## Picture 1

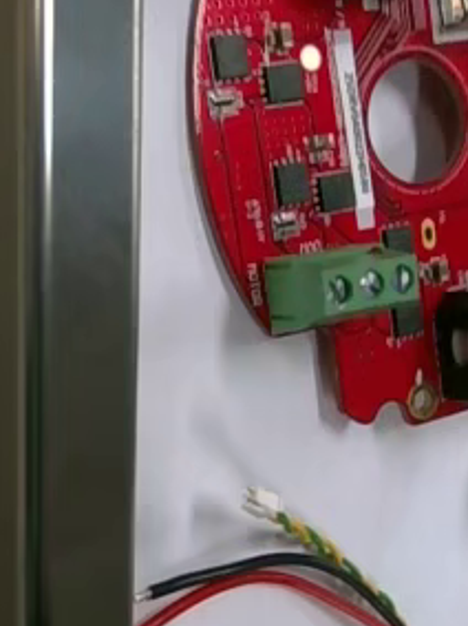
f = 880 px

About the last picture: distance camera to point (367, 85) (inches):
5.7
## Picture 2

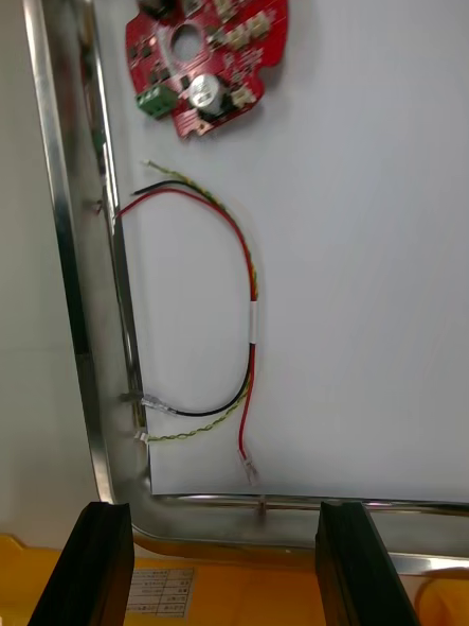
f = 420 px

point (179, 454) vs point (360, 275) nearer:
point (360, 275)
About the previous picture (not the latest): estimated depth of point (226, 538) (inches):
5.1
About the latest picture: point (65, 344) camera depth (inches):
10.4
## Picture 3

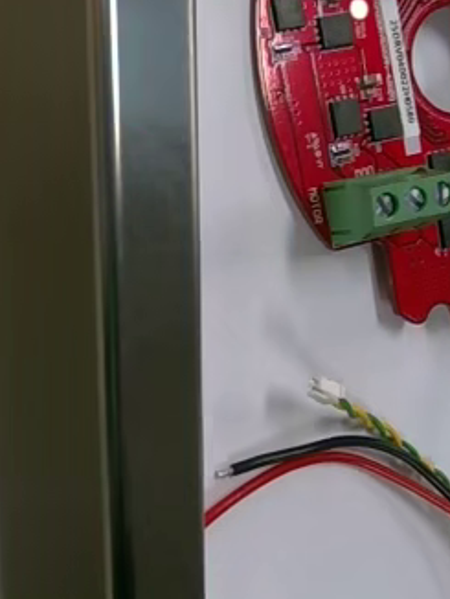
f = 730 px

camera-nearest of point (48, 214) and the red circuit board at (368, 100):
point (48, 214)
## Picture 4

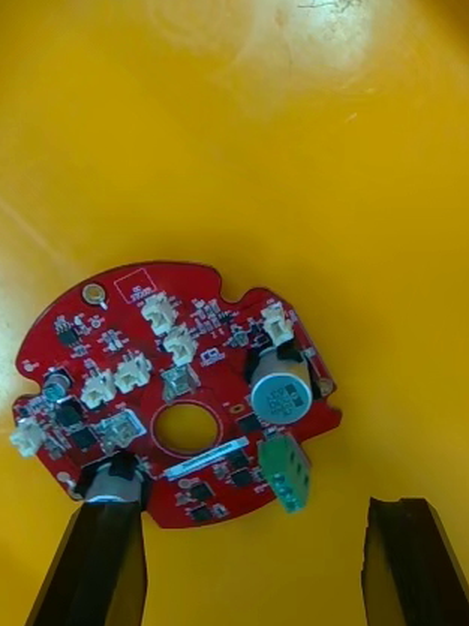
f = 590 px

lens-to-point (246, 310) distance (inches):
6.4
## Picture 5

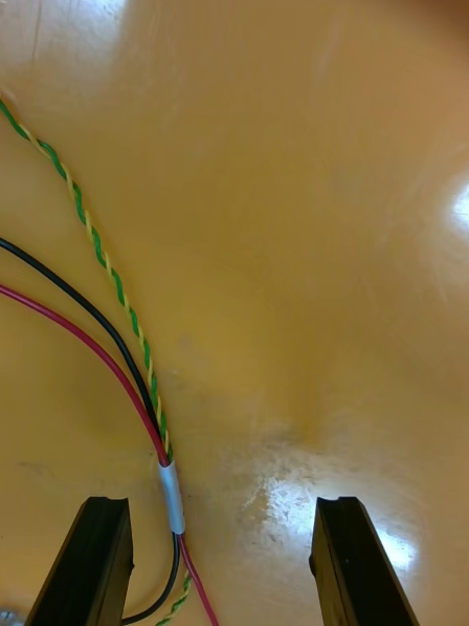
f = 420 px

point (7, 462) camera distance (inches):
4.8
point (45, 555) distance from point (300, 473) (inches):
3.5
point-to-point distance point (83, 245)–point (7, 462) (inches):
2.8
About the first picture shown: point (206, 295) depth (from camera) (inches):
5.0
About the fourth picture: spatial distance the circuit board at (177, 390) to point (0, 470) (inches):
2.8
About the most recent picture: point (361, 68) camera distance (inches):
3.4
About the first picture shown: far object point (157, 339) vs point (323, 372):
point (323, 372)
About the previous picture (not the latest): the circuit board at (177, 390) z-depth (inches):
6.8
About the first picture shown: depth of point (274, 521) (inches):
5.3
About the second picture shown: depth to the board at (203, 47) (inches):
8.1
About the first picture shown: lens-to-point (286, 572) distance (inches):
5.4
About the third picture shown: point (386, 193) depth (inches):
5.2
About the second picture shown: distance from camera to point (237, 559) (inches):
8.8
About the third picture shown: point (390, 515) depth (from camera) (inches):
5.6
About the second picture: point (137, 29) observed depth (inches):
8.6
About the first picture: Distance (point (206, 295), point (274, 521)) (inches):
1.5
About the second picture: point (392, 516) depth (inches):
8.8
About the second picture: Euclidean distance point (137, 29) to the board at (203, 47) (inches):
1.7
